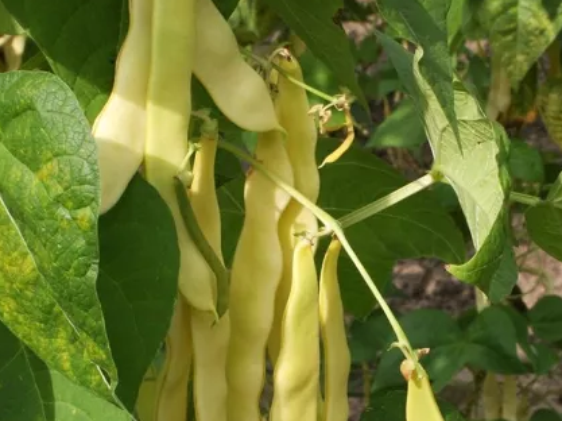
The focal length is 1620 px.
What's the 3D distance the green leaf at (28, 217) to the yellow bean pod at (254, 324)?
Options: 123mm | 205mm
123mm
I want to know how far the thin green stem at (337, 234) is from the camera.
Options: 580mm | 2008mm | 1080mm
580mm
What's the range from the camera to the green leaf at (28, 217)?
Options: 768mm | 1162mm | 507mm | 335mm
507mm
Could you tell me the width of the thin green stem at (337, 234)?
3mm.
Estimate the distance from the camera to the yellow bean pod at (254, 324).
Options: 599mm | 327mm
599mm
